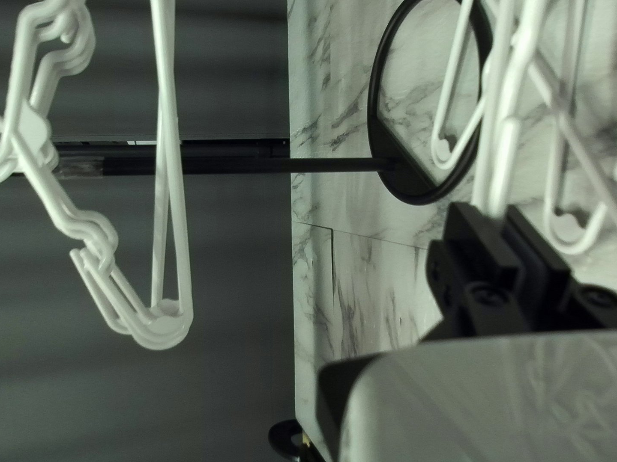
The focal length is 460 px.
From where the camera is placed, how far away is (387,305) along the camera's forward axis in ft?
1.432

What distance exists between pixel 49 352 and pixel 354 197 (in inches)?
21.55

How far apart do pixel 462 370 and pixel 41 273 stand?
0.764 meters

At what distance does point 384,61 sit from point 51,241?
56.7 cm

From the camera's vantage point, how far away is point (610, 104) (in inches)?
8.67

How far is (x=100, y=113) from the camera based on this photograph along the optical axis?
0.710 m

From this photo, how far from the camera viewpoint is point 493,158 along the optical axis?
0.146m

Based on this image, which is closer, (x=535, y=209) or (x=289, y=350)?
(x=535, y=209)

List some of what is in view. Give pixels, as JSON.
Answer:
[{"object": "white hanger", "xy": [499, 167]}]

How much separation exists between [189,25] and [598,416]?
792 mm

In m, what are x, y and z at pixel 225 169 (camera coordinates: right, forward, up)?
(-0.062, 0.352, 0.046)

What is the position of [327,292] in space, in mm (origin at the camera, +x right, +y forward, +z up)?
(24, 578, -76)

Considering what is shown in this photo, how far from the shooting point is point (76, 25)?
23.3cm

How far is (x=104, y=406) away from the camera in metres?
0.736

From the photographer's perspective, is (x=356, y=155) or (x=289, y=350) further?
(x=289, y=350)

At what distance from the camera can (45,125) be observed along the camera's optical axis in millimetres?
237

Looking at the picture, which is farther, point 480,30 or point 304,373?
point 304,373

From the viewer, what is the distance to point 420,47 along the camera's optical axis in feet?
1.210
